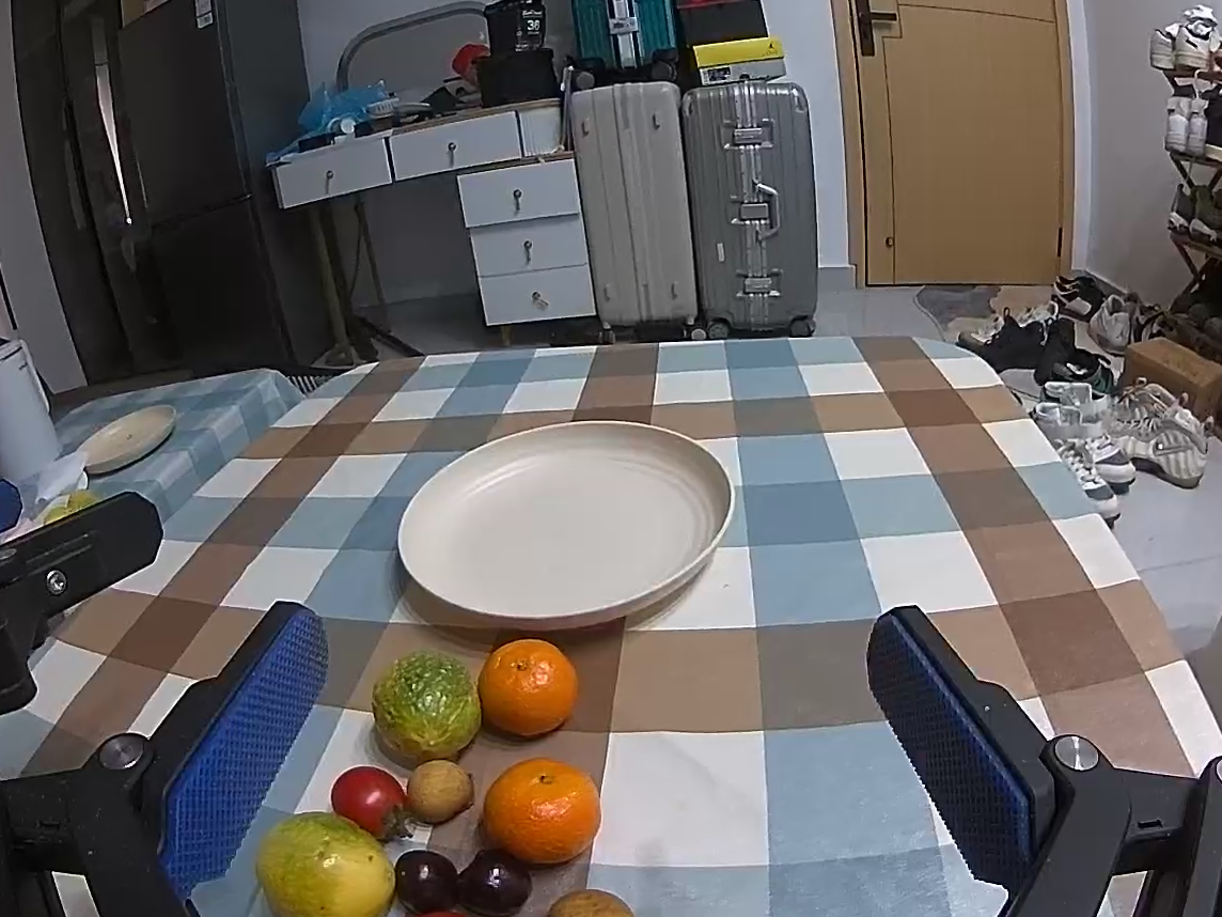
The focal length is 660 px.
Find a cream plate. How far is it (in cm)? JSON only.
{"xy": [576, 524], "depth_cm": 40.2}
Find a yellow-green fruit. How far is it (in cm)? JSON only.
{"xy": [327, 876], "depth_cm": 16.6}
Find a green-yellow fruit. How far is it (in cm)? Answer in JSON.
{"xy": [427, 712], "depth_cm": 23.8}
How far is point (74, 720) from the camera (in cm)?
26.7
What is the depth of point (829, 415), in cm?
49.6
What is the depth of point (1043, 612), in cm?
27.6
